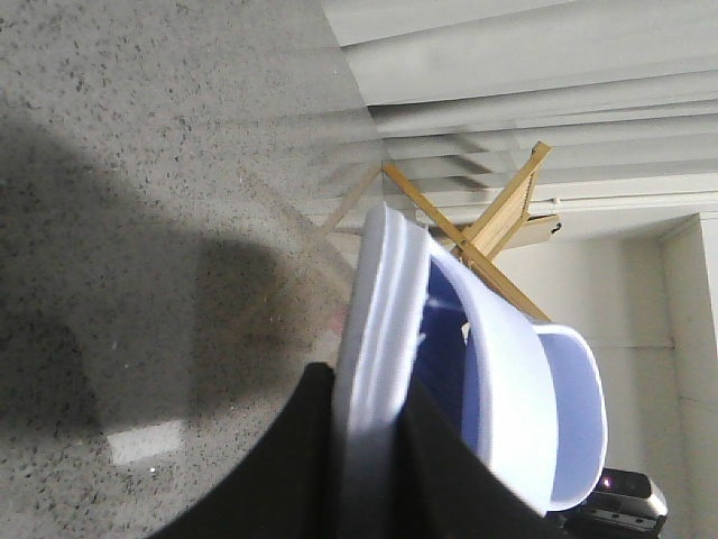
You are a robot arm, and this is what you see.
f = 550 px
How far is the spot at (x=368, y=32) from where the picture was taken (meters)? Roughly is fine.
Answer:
About 0.65 meters
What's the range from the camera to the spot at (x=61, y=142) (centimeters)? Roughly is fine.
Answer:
About 21 centimeters
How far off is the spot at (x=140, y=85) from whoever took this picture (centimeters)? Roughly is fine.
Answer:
About 27 centimeters
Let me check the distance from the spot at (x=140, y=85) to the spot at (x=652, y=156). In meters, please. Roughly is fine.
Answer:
About 1.13 meters
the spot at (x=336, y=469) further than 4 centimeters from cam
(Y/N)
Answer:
Y
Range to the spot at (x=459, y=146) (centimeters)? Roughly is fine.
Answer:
About 110 centimeters
